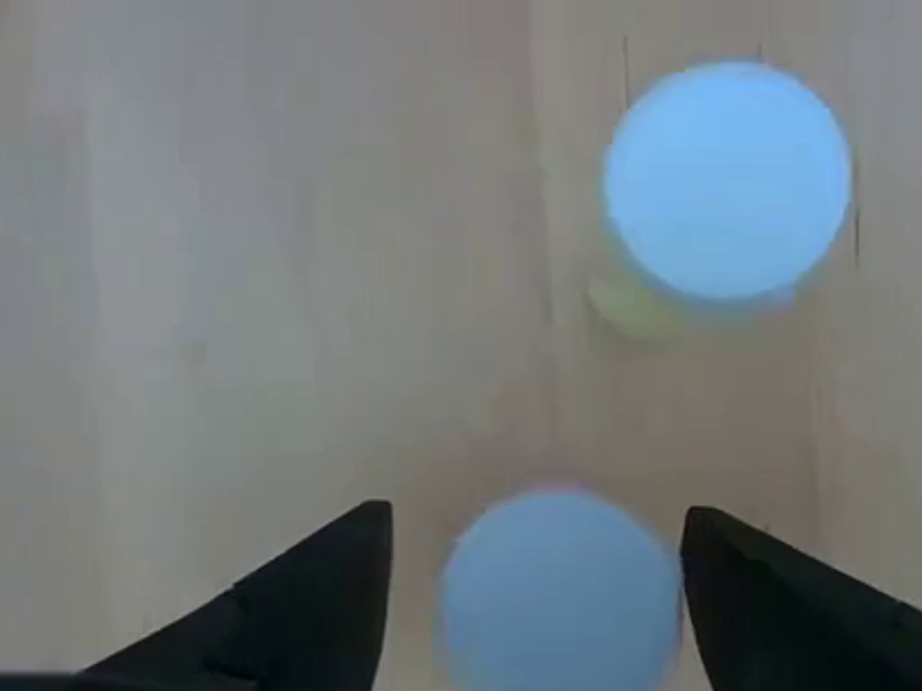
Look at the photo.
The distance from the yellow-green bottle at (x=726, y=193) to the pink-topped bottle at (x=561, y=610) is 1.9 inches.
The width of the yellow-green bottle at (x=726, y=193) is 1.0 inches.
